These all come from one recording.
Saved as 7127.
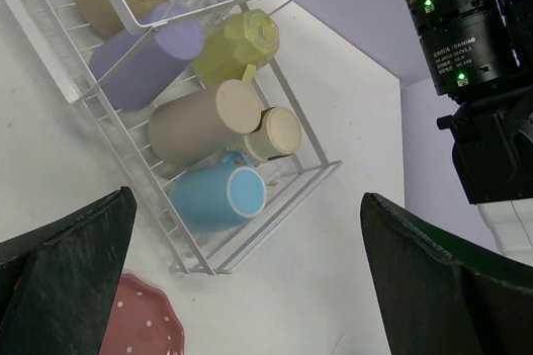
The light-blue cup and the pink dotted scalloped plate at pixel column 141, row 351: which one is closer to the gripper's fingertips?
light-blue cup
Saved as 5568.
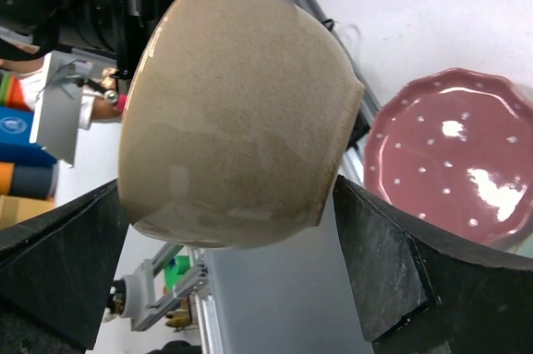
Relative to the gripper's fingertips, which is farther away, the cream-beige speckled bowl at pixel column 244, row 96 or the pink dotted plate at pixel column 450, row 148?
pink dotted plate
